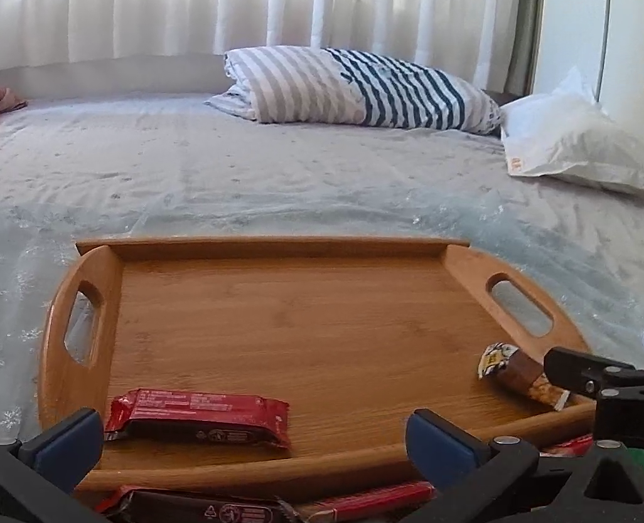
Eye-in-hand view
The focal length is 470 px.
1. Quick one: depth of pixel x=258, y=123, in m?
1.124 metres
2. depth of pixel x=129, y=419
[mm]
206 millimetres
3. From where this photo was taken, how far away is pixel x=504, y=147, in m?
1.274 metres
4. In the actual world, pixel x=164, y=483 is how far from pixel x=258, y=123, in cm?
105.1 centimetres
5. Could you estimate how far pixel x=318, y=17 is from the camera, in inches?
60.0 inches
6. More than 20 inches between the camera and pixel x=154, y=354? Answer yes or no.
no
